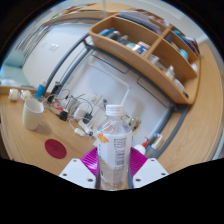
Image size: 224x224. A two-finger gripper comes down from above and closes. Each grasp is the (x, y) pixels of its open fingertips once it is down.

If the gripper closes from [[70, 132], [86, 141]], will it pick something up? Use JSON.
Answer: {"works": false, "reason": "misses"}

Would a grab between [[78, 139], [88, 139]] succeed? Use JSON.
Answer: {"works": false, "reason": "misses"}

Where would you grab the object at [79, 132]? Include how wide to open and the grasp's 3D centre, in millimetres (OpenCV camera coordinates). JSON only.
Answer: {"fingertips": [[72, 129], [86, 137]], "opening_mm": 90, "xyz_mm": [-175, 116, 432]}

